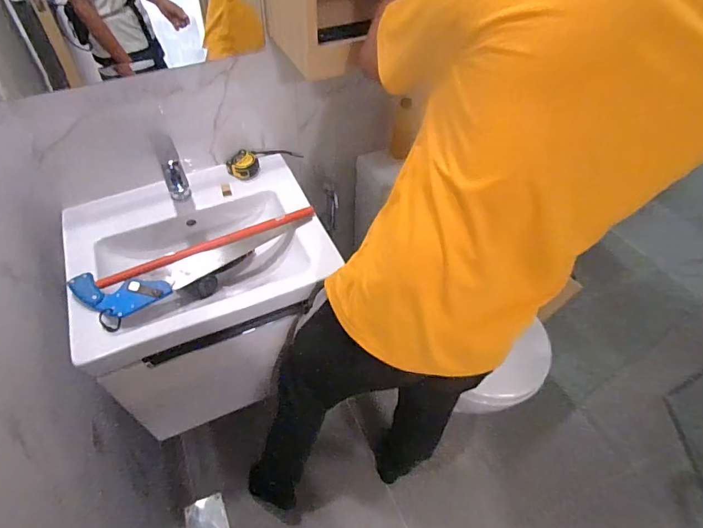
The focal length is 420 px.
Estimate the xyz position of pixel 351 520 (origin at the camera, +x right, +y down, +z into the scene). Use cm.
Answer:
(-0.6, 82.8, 136.2)

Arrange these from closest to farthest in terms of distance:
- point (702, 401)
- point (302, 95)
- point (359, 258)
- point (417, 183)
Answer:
1. point (417, 183)
2. point (359, 258)
3. point (302, 95)
4. point (702, 401)

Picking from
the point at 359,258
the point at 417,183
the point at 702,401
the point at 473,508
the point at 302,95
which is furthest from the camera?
the point at 702,401

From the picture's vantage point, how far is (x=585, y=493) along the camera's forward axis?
4.694 ft

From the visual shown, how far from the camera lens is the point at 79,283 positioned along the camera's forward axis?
783 mm

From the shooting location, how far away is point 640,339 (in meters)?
1.626

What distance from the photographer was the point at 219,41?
1.332 m

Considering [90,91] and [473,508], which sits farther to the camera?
[473,508]

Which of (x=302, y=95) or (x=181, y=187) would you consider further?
(x=302, y=95)

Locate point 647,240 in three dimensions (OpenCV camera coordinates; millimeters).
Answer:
(1321, -104, 2004)

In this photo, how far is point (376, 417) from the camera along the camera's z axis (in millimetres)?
1457

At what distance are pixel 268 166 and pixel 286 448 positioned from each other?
0.948 meters

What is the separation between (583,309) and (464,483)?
2.948 ft

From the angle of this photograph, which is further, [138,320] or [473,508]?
[473,508]

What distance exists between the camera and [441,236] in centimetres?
58.6

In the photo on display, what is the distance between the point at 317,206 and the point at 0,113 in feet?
2.522

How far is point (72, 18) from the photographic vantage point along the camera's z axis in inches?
61.77

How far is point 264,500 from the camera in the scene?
135.2 centimetres

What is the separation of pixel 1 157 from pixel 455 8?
89.7 centimetres

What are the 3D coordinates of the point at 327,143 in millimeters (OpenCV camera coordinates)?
(-72, -335, 1164)

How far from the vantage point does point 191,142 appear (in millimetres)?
1009

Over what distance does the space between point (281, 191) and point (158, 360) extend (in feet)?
1.535

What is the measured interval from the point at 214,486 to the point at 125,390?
59.5cm
